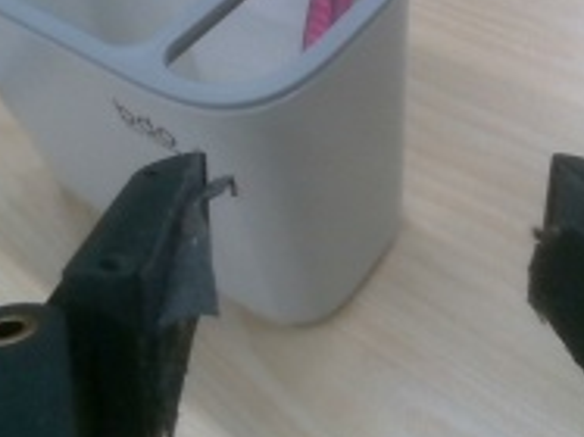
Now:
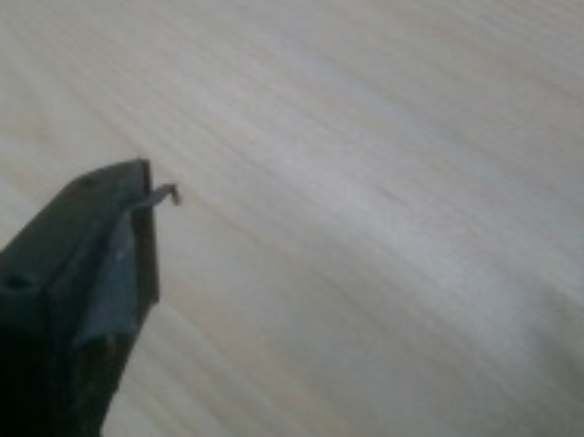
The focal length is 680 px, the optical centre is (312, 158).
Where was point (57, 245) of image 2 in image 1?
on the gripper
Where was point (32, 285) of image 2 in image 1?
on the gripper
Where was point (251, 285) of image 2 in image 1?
out of view
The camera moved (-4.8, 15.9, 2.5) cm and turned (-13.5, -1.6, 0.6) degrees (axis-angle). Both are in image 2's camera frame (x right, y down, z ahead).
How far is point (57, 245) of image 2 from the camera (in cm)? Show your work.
Match in image 1: it moves with the camera, so can't triangulate
Depth by eye ≈ 7.3 cm
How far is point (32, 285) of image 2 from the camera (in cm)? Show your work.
Match in image 1: it moves with the camera, so can't triangulate
Depth by eye ≈ 6.5 cm
